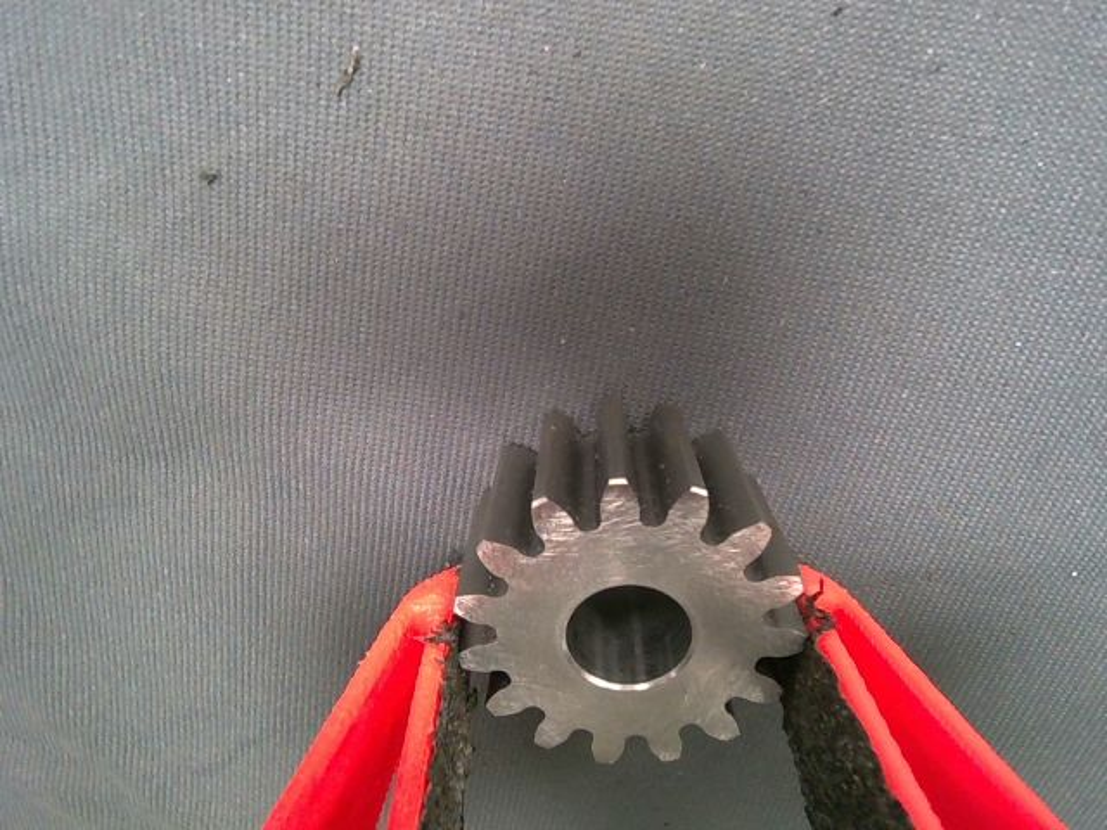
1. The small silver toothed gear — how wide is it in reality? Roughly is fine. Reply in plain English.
roughly 4 cm
